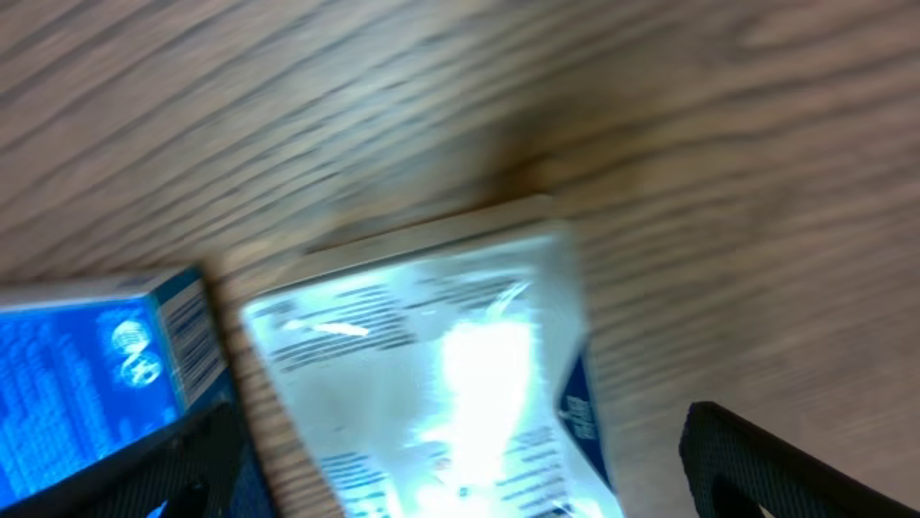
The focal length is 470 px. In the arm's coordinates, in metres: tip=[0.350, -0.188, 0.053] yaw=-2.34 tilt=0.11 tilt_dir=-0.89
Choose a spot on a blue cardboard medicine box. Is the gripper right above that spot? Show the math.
Blue cardboard medicine box: pixel (112, 366)
Going straight down, the gripper lands at: (454, 375)
Error right in the image ~ -0.093 m
Error up in the image ~ -0.005 m
Image right, in the arm's axes = (cos(yaw), sin(yaw)) = (cos(-2.34), sin(-2.34)) = (-0.696, -0.718)
Image up, in the arm's axes = (-sin(yaw), cos(yaw)) = (0.718, -0.696)
Move = error right * image right + error up * image up = -0.093 * (-0.696, -0.718) + (-0.005) * (0.718, -0.696) = (0.061, 0.070) m
New position = tip + move = (0.350, -0.188) + (0.061, 0.070) = (0.411, -0.118) m
Distance to move = sqrt(0.061**2 + 0.070**2) = 0.093 m
Lined up (within 0.02 m)? 0.093 >= 0.02, so no
